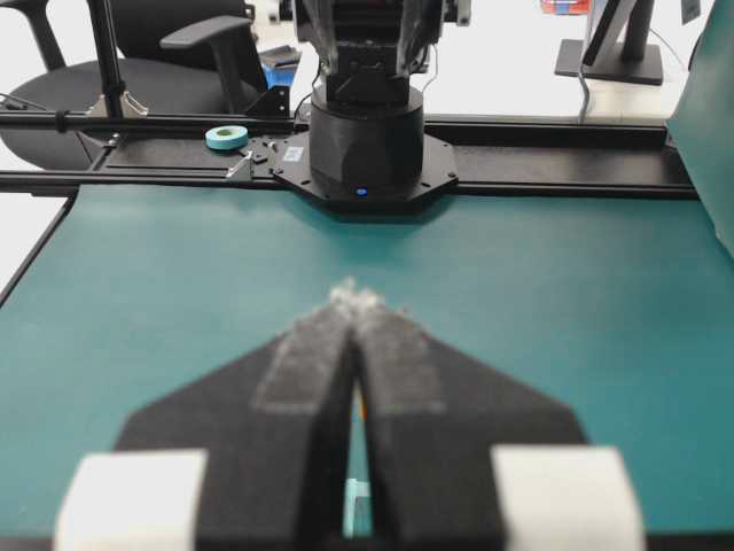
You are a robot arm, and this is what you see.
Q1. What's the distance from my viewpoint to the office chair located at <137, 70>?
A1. 45.8 inches

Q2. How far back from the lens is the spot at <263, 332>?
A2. 17.6 inches

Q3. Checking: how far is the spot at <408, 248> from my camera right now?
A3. 20.6 inches

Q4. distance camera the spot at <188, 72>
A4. 45.4 inches

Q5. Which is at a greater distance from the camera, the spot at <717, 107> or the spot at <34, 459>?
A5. the spot at <717, 107>

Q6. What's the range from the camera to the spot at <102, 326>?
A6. 17.8 inches

